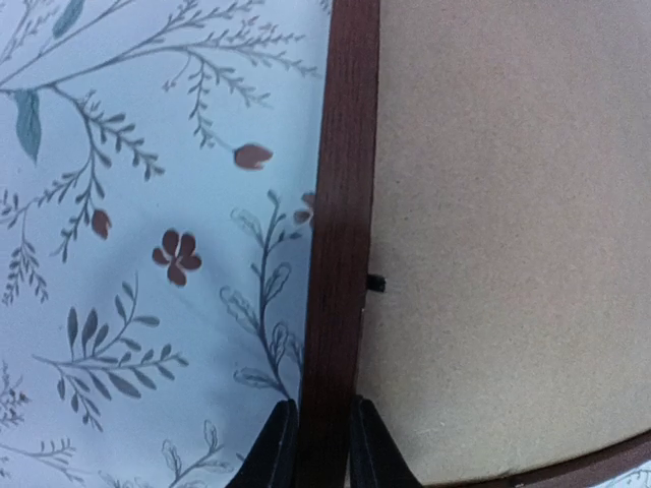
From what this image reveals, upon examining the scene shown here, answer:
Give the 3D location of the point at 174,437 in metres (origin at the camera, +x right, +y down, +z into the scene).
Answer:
(-0.052, 0.069, 0.100)

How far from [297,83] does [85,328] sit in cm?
11.2

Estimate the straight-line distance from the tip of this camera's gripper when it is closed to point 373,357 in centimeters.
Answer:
2.3

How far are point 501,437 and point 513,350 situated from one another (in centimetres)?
3.4

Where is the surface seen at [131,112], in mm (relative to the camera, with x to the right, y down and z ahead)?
(-67, -44, 103)

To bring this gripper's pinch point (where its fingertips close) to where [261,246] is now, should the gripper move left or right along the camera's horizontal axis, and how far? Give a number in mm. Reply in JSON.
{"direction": "left", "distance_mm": 19}

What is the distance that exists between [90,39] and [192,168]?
0.262 feet

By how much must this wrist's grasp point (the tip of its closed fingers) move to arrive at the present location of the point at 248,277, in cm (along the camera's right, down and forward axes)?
(-2.3, -4.0, 1.0)

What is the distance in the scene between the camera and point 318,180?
0.305 feet

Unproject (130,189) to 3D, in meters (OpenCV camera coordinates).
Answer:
(-0.064, -0.017, 0.103)

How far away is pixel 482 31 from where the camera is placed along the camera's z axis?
0.338ft

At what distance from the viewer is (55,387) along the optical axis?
9.8 centimetres

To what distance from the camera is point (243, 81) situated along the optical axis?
106mm

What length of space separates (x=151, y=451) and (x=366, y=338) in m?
0.09

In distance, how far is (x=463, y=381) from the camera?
9.8 centimetres

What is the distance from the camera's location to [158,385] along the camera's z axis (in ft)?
0.33

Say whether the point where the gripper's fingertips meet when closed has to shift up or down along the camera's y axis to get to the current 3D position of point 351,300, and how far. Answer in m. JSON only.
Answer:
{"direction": "up", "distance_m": 0.036}

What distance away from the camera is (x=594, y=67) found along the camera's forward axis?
0.11 m

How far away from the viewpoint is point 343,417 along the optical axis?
88 mm

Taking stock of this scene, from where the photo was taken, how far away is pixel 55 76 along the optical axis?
10.2 centimetres

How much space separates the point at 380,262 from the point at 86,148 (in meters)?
0.11

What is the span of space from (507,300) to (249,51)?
0.392 feet
